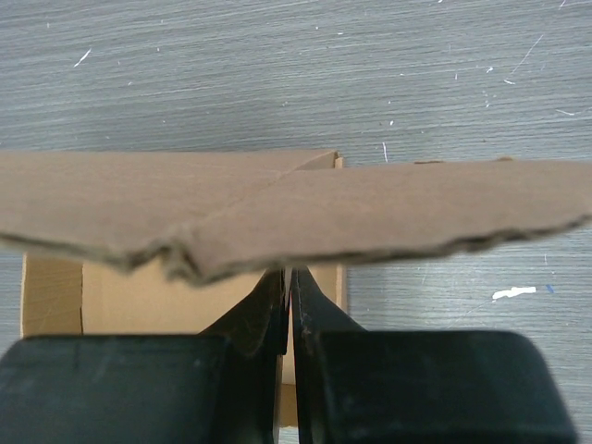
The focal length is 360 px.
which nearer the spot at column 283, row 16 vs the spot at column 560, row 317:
the spot at column 560, row 317
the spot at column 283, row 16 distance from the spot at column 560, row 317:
338 millimetres
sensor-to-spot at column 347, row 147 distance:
309 millimetres
